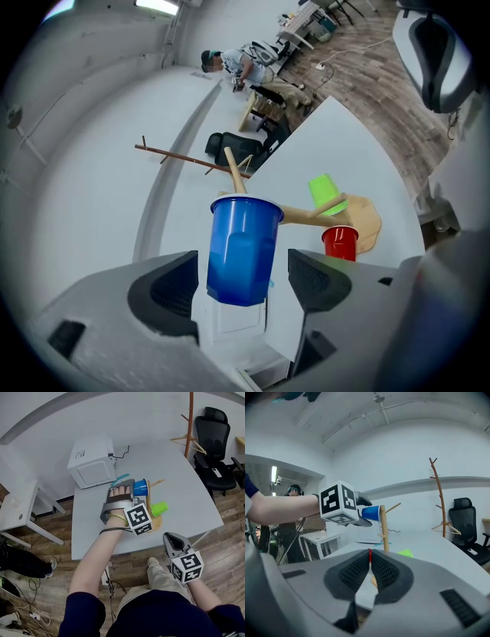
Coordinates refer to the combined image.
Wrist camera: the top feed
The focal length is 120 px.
the red plastic cup @ (339, 242) → the wooden mug tree @ (306, 218) length (meters):
0.11
the surface at (224, 161) depth estimate (meters):
1.31
distant one of the red plastic cup @ (339, 242), the wooden mug tree @ (306, 218):
red plastic cup
the green plastic cup @ (328, 192) z-depth (meters):
0.19
farther from viewpoint the blue plastic cup @ (243, 249) vs the surface at (332, 132):
surface at (332, 132)
depth of the surface at (172, 123) (meters):
1.12
distant one of the surface at (331, 242), the surface at (176, 250):
surface at (176, 250)
